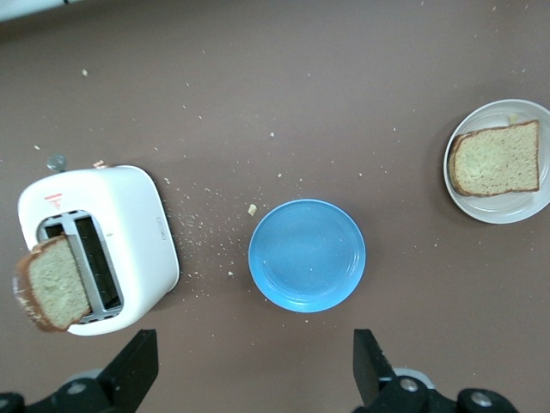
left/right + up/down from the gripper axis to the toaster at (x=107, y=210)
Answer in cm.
20.7 cm left, then 3.9 cm up.
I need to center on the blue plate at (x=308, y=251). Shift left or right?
Right.
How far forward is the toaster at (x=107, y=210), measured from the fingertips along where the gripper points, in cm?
About 26.1 cm.
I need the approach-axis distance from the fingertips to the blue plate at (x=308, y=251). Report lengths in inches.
About 16.2 in.
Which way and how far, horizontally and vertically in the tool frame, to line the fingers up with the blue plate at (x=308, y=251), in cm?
6.2 cm right, then 4.5 cm down.
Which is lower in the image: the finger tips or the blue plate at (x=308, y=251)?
The finger tips.
